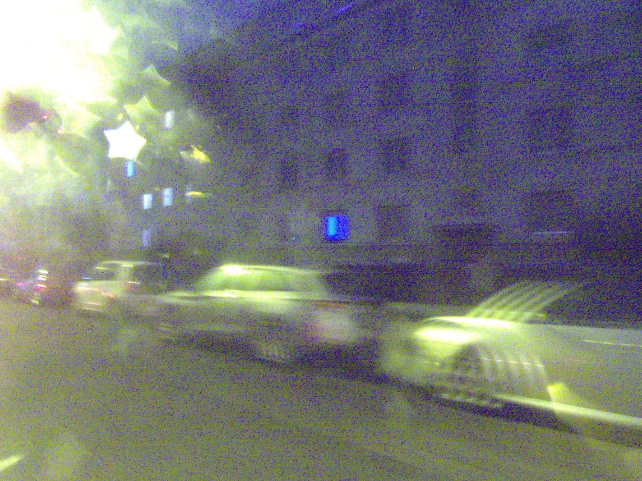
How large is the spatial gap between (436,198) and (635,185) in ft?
23.7

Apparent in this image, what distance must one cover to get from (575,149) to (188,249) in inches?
707

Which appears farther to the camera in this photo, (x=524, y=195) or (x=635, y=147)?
(x=524, y=195)

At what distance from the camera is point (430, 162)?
64.9 ft

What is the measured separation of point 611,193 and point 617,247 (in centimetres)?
518

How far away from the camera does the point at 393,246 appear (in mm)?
20973

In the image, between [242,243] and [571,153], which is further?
[242,243]

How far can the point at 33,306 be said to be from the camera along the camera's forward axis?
45.9 feet

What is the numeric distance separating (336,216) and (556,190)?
34.4 feet

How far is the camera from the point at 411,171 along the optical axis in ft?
66.7

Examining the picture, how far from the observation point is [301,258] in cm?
2474

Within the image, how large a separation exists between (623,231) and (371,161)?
12.7 meters

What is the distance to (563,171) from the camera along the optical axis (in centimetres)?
1608

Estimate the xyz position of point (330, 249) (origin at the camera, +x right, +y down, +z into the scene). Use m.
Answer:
(0.53, 0.48, 23.18)

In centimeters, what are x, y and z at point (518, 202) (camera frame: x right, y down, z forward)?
(753, -142, 1709)

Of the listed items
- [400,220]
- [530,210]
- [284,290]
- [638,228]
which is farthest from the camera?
[400,220]

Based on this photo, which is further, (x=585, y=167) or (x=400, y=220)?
(x=400, y=220)

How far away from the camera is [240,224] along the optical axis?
2852 centimetres

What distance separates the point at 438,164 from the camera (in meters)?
19.6

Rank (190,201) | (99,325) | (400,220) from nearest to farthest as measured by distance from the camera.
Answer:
(99,325) < (400,220) < (190,201)

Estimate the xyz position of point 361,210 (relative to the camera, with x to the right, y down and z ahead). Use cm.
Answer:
(200, -143, 2209)

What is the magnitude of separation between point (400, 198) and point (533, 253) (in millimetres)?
6291

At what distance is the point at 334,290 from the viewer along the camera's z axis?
6037 mm
